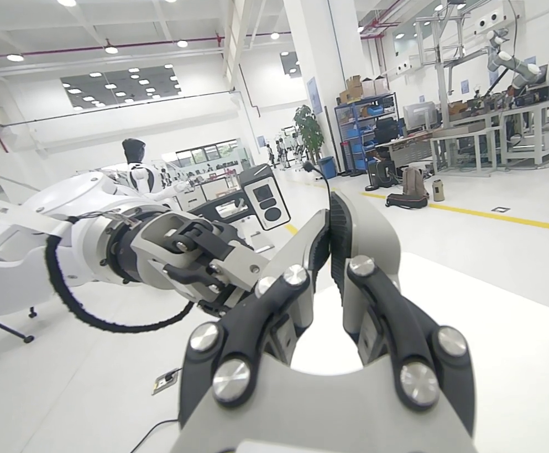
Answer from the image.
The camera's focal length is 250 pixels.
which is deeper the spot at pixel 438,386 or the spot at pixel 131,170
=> The spot at pixel 131,170.
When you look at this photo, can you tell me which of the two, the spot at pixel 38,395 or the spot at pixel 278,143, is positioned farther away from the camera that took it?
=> The spot at pixel 278,143.
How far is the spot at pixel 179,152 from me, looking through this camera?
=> 7.2 m.
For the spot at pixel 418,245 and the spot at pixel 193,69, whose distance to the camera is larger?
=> The spot at pixel 193,69.
